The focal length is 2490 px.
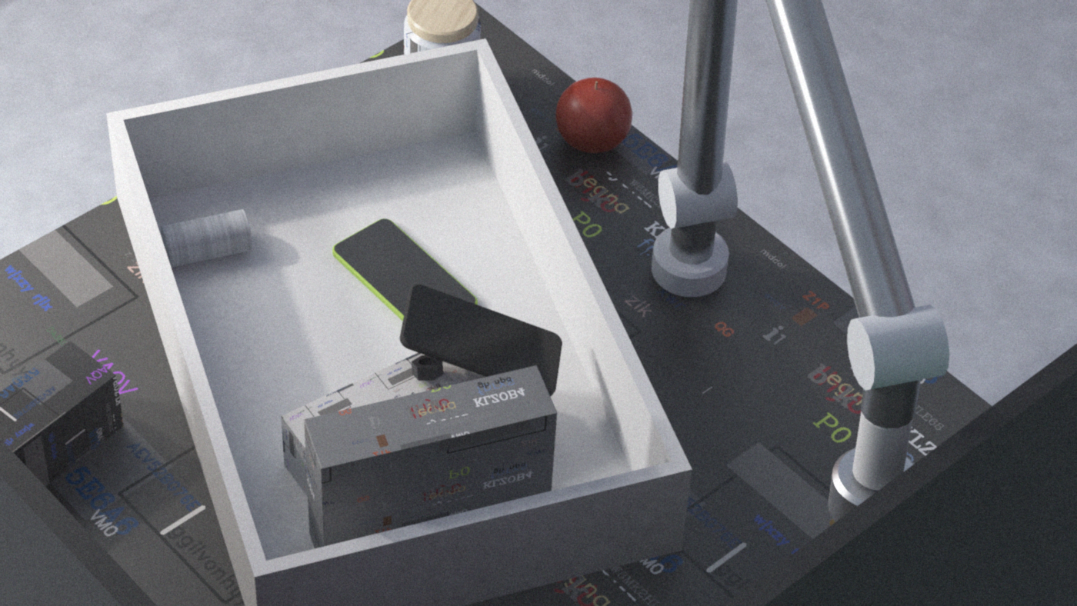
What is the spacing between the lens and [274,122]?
8.406 ft

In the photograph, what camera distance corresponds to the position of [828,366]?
2463 mm

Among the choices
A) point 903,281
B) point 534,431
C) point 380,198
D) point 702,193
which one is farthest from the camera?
point 380,198

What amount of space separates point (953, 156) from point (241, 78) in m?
1.044

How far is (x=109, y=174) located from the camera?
3.509 m

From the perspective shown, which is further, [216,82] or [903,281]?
[216,82]

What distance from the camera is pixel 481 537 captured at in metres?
2.185

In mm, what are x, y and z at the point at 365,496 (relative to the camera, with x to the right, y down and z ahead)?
(-153, 170, 2185)

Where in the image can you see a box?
[60, 411]

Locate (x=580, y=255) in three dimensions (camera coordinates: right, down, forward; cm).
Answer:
(4.0, -4.5, 238.7)

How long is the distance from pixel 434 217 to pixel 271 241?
170 mm

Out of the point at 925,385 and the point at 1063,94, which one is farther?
the point at 1063,94

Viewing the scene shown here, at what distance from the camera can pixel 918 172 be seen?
356.9 centimetres

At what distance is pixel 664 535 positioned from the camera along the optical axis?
7.469ft

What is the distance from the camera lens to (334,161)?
2629 millimetres

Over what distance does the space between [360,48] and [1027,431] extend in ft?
6.059

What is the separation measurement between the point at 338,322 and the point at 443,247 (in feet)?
0.486

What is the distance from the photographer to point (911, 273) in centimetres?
343.4
